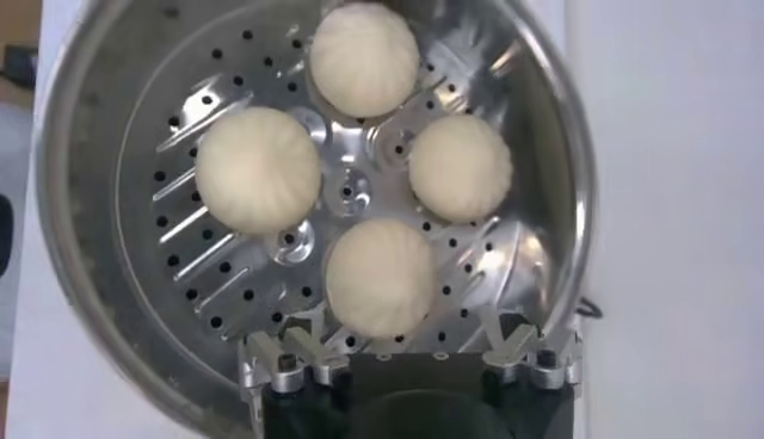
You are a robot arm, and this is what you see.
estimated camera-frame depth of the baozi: 220 mm.
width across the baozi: 71 mm.
